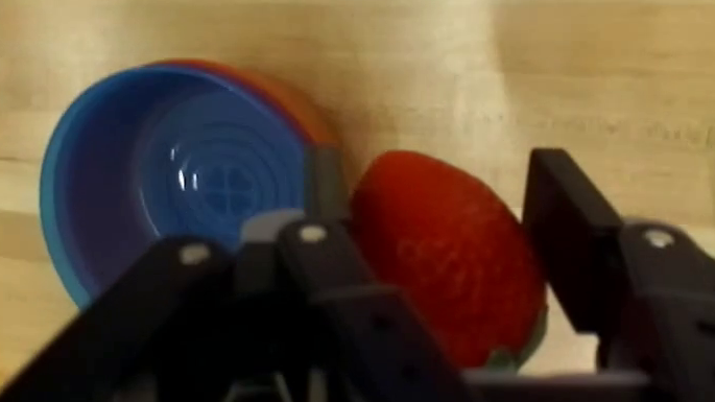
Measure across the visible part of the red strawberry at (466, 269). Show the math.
True span ≈ 4.9 cm
Endpoints: (373, 163), (528, 339)
Span in the image = √((528 - 373)² + (339 - 163)²) = 235 px
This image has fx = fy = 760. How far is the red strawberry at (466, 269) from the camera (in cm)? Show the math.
Depth = focal length × true span / span in the image = 760 × 4.9 / 235 = 15.8 cm
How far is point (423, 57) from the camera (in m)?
0.29
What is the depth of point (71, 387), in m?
0.09
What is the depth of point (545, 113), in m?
0.28
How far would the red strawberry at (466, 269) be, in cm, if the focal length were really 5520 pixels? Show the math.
Depth = focal length × true span / span in the image = 5520 × 4.9 / 235 = 115.1 cm
